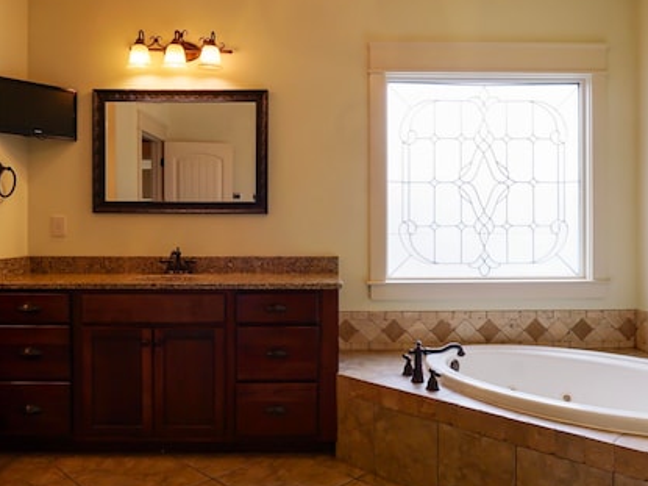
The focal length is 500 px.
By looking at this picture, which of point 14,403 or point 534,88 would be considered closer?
point 14,403

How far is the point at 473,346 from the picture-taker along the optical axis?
274cm

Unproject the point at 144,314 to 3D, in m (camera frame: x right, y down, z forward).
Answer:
(-0.85, 0.34, 2.38)

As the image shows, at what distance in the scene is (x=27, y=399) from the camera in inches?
95.4

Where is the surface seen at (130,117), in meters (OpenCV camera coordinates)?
(-1.10, -0.71, 2.78)

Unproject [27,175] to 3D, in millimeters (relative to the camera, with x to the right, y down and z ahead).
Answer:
(-1677, -383, 2787)

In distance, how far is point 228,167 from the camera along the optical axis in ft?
9.19

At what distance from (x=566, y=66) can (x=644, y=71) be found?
425mm

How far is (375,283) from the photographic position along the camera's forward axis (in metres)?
2.82

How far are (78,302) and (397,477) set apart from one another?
166 centimetres

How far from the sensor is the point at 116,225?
2825 mm

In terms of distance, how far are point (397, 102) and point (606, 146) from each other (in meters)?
1.22

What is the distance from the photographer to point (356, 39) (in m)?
2.76

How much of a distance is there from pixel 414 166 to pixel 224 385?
1.57 m

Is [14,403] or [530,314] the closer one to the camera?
[14,403]

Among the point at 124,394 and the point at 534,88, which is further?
the point at 534,88

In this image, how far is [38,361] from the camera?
2.41 metres

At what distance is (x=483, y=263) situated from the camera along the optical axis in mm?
2909

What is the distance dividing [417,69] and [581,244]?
1394 millimetres

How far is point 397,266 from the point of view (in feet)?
9.49

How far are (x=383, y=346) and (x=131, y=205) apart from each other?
5.34 feet
